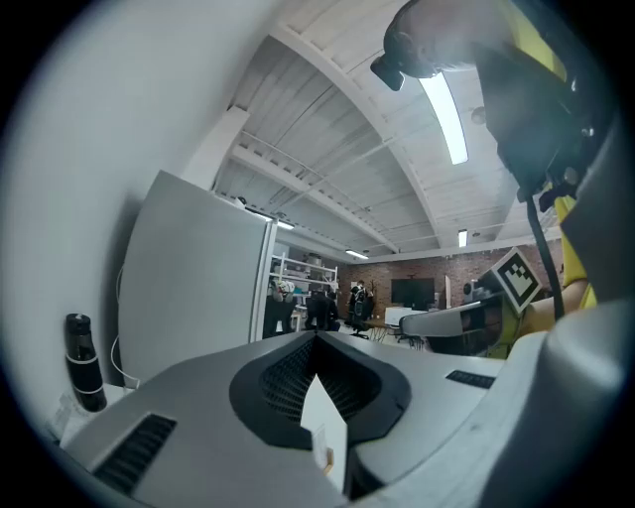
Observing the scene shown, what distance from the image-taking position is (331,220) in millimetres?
3830

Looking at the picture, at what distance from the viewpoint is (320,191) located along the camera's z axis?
2763 mm

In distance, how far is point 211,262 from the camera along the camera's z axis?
18.91 inches

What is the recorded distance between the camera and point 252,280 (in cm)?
60.8

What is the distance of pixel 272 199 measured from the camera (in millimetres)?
3156

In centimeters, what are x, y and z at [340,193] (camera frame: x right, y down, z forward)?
(45.0, -116.3, 276.4)

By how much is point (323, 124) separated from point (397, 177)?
140.7 cm

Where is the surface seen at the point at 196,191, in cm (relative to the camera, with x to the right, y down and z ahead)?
(-44.5, -22.9, 44.2)

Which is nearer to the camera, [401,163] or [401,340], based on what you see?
[401,163]

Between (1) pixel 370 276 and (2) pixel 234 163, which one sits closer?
(2) pixel 234 163

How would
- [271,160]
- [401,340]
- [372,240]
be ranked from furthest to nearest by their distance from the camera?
1. [372,240]
2. [401,340]
3. [271,160]

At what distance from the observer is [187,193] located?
16.24 inches

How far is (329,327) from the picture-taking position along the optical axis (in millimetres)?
2840

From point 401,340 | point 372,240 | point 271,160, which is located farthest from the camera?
point 372,240

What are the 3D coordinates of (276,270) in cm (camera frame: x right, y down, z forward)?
(-103.7, 41.5, 367.6)

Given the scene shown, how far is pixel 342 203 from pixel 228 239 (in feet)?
9.42

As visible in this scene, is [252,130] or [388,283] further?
[388,283]

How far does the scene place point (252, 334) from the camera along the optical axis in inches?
22.34

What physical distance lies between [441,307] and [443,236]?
6.839ft

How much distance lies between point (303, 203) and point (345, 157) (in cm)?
152.0

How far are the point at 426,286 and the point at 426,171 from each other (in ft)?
11.11

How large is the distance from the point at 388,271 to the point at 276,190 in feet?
14.31

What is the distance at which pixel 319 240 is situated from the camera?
189.96 inches
